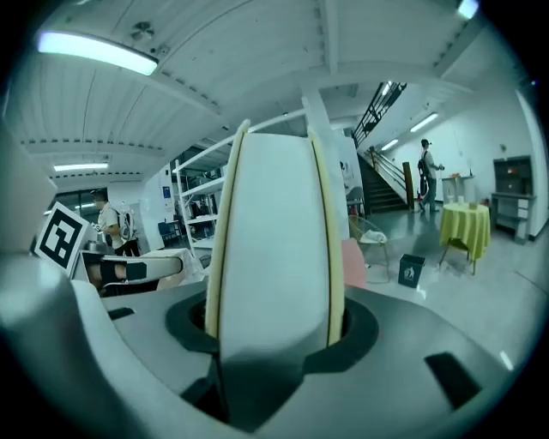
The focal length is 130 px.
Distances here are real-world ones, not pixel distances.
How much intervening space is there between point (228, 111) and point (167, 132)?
1391 mm

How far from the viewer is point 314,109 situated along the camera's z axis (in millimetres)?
1325

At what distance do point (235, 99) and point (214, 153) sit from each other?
3.764ft

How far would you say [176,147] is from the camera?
2408mm

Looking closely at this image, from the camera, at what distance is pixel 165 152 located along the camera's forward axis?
2497 millimetres

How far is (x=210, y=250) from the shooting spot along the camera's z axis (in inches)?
90.08

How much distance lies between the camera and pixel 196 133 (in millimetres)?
2149

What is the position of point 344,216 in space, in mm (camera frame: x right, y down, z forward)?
(835, 7, 1410)

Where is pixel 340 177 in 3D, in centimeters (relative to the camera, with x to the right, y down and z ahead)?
(77.9, -44.7, 136.1)

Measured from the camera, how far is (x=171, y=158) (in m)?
2.620

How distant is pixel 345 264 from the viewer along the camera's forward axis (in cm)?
40.9

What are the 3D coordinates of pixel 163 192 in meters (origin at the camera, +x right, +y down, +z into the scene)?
(-4.187, -0.896, 4.056)

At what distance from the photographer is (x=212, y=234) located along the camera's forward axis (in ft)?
7.006

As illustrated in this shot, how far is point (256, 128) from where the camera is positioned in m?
1.173

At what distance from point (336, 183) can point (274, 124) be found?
3.048 ft
